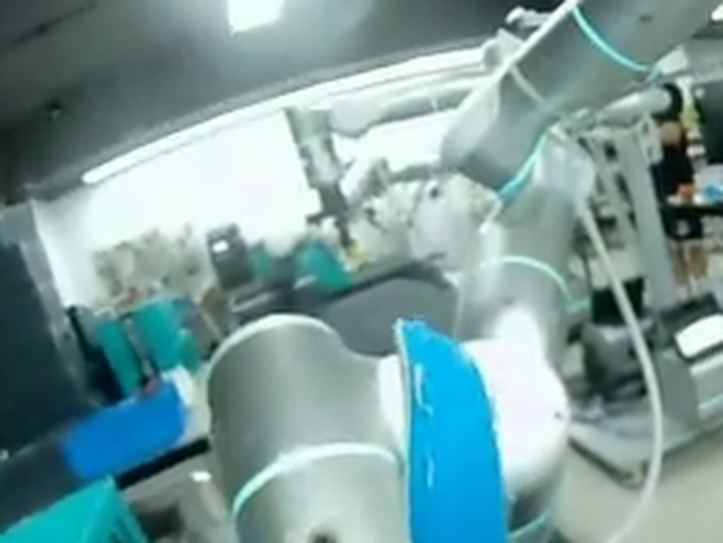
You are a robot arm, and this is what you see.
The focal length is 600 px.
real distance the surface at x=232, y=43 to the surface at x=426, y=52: 2.04 m
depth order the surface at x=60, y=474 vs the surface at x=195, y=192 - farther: the surface at x=195, y=192
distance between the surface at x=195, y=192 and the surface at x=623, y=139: 5.08 m
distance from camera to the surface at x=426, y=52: 6.19 m
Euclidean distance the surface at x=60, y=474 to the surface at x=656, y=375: 1.90 m
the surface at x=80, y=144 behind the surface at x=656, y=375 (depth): 3.98 m
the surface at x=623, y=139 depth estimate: 1.98 m
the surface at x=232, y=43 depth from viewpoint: 5.89 m
